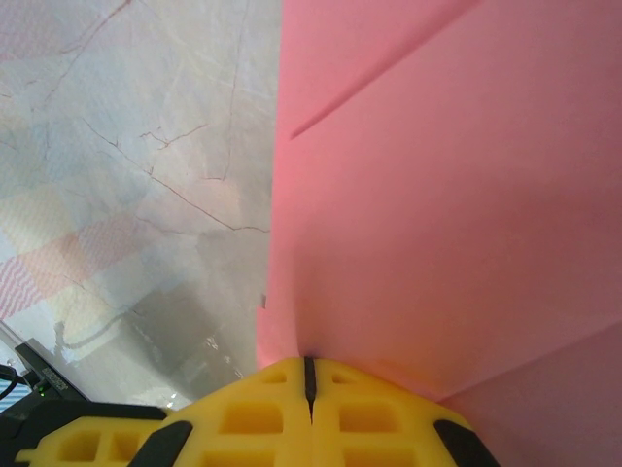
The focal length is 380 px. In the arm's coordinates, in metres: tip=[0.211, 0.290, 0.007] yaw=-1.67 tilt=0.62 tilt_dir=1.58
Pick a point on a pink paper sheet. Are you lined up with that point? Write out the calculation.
Pink paper sheet: at (445, 255)
Where the gripper would land if it went straight down: (316, 374)
Offset right in the picture ≈ 0.025 m
Offset up in the picture ≈ 0.044 m
Picture right, in the arm's axes = (cos(yaw), sin(yaw)) = (cos(-1.67), sin(-1.67)) = (-0.099, -0.995)
Picture up, in the arm's axes = (-sin(yaw), cos(yaw)) = (0.995, -0.099)
Move = offset right × picture right + offset up × picture up = 0.025 × (-0.099, -0.995) + 0.044 × (0.995, -0.099) = (0.041, -0.029) m
New position = tip + move = (0.211, 0.290) + (0.041, -0.029) = (0.252, 0.261) m
Length of the move = √(0.041² + (-0.029)²) = 0.050 m
Lined up (within 0.02 m)? 0.050 ≥ 0.02, so no
